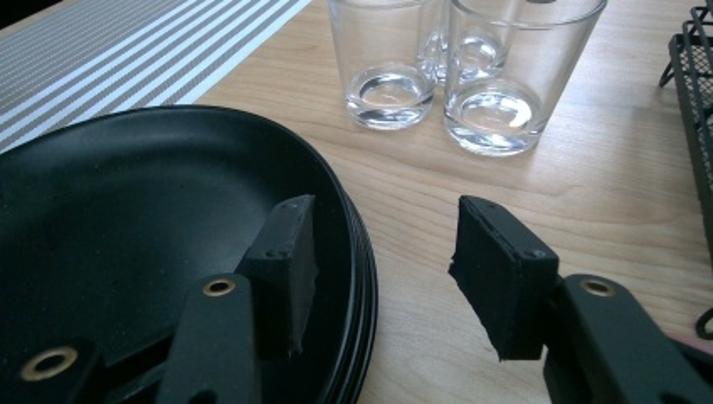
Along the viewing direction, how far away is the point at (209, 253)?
0.186 meters.

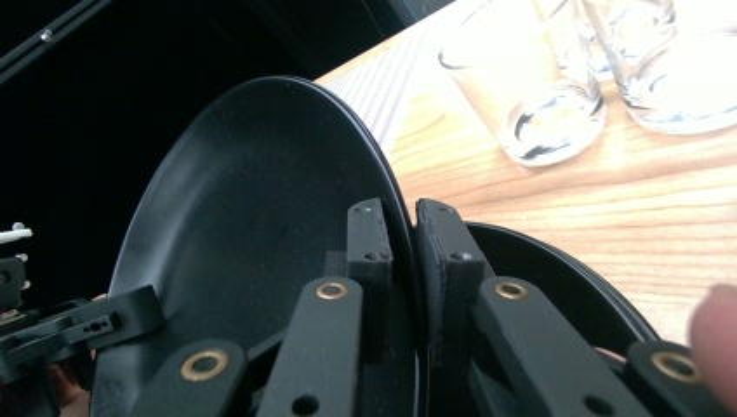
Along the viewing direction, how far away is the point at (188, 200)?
0.211 meters.

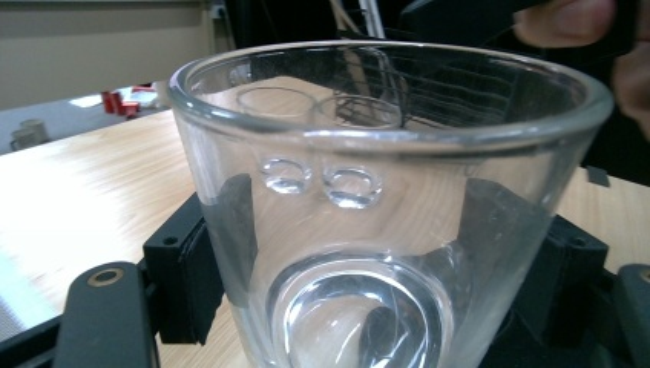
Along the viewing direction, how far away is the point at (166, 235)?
0.071 meters.

